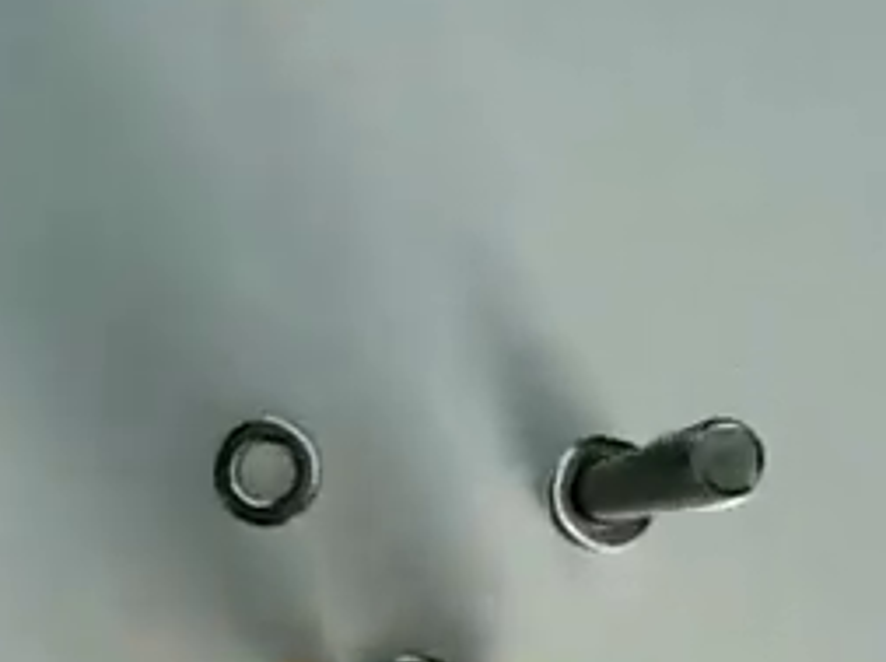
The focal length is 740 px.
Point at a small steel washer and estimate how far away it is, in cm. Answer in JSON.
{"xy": [267, 432], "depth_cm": 12.9}
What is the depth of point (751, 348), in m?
0.132
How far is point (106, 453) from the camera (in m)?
0.130
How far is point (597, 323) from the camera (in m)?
0.134
